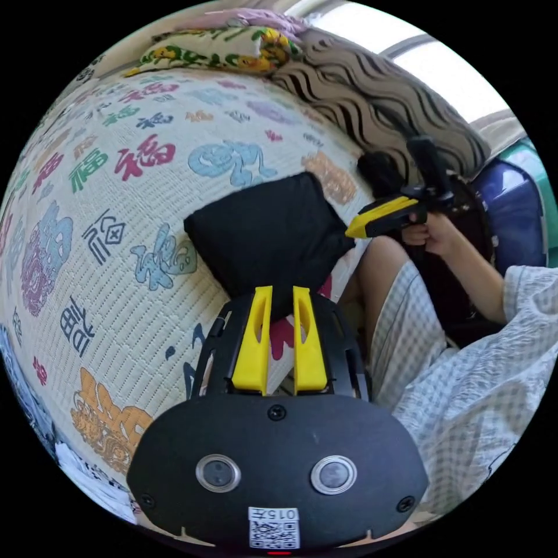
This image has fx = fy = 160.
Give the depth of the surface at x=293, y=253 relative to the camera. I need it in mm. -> 260mm.
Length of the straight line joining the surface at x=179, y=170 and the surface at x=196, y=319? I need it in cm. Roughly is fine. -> 26cm.
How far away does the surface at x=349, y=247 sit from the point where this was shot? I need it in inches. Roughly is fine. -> 13in.
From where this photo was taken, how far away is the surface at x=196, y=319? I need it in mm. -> 200mm.
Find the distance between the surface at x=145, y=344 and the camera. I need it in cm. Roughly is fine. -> 16cm.
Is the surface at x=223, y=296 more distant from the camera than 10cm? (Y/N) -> Y.
